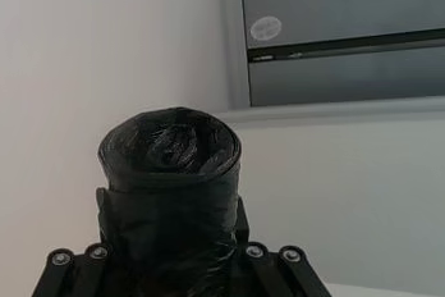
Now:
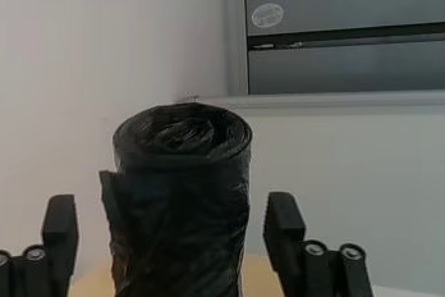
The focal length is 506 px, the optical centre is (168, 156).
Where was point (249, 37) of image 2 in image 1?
[249, 50]
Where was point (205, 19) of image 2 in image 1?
[205, 35]
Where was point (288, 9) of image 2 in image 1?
[285, 21]
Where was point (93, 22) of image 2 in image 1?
[98, 45]
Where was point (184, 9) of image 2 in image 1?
[185, 27]
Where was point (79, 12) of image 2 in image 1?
[85, 36]
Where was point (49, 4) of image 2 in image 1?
[56, 31]
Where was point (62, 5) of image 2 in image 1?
[68, 31]
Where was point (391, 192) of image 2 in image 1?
[393, 197]
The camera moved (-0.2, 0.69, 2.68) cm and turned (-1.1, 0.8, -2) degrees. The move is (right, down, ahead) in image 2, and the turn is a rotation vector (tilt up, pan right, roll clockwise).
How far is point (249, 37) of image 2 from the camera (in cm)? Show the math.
In image 1: (249, 50)
Lens distortion: small
Corrected for the turn = (249, 50) rotated by (1.1, -0.8, 2) degrees = (246, 43)
Parallax in y = 43 - 37 = 6 px, too small to triangulate
Estimated depth ~ 110.9 cm
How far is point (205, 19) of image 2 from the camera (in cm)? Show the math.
In image 1: (205, 35)
Lens distortion: small
Corrected for the turn = (205, 35) rotated by (1.1, -0.8, 2) degrees = (202, 26)
Parallax in y = 26 - 19 = 7 px, too small to triangulate
Estimated depth ~ 97.3 cm
